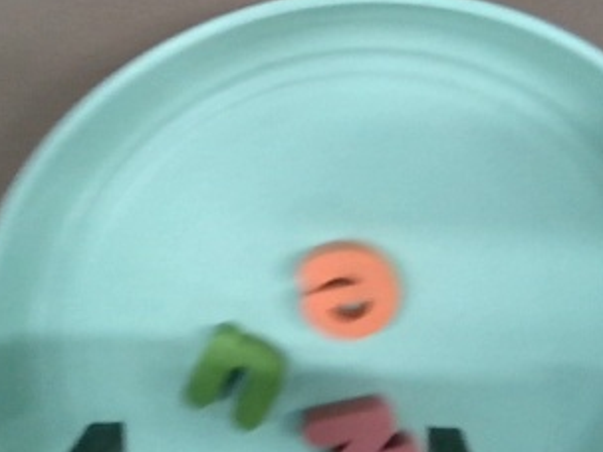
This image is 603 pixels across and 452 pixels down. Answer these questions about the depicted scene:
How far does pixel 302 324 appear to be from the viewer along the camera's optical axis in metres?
0.21

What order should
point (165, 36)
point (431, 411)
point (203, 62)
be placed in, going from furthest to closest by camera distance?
1. point (431, 411)
2. point (165, 36)
3. point (203, 62)

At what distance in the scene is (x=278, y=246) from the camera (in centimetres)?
20.3

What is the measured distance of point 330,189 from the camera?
19.7 centimetres

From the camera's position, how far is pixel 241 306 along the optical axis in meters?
0.21

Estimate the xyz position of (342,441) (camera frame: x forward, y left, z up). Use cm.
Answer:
(21.4, -1.1, -5.9)

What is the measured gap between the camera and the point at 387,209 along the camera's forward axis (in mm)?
199

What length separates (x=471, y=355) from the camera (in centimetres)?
21.0

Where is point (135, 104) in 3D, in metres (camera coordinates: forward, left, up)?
(0.177, 0.038, 0.028)

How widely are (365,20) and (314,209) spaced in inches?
2.03

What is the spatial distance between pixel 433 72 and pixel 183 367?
0.340 feet

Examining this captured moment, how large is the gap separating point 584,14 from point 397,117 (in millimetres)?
54

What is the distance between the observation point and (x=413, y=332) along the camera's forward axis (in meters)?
0.21

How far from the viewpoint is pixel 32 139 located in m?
0.20

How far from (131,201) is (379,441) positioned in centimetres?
9.4

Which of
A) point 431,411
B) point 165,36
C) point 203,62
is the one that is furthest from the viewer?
point 431,411

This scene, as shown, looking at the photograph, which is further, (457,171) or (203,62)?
(457,171)

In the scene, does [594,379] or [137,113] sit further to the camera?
[594,379]

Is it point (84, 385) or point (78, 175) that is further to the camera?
point (84, 385)

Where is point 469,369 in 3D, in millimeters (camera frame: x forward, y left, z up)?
(211, -46, -39)

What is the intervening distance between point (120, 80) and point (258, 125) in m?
0.04

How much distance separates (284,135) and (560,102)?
0.07 meters

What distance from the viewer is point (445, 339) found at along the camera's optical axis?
20.9 cm
